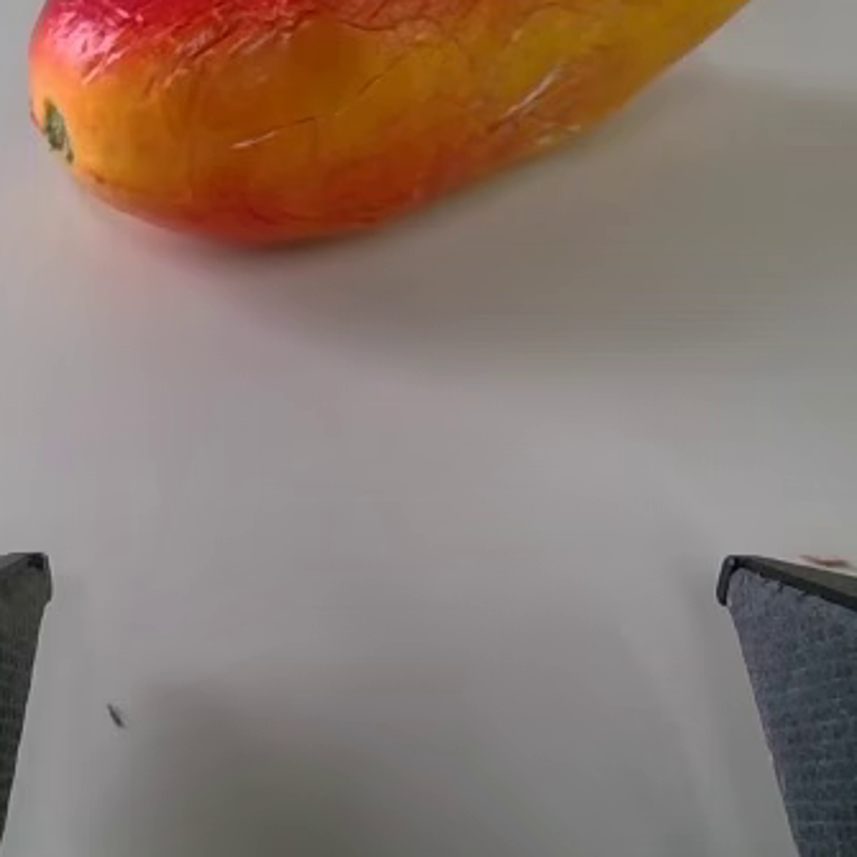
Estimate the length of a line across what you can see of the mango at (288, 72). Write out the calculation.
Actual span ≈ 9.9 cm
Opposite edges: (29, 72), (661, 72)
Span in the image = 661 - 29 = 632 px
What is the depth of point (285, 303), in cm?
15.5
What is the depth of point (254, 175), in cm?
14.4
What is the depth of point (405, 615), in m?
0.117
